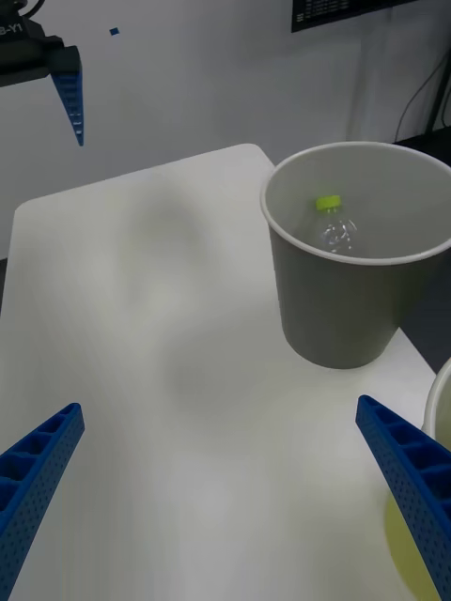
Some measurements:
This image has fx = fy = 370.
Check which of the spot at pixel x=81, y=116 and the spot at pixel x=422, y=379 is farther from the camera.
The spot at pixel x=422, y=379.

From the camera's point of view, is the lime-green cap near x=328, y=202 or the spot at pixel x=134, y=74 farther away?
The spot at pixel x=134, y=74.

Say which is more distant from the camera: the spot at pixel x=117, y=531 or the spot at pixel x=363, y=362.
The spot at pixel x=363, y=362.

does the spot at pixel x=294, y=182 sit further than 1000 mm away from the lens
No.

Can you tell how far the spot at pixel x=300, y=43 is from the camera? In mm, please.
1632 mm.

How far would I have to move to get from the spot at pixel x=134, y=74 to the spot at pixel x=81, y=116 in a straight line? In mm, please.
1335 mm.

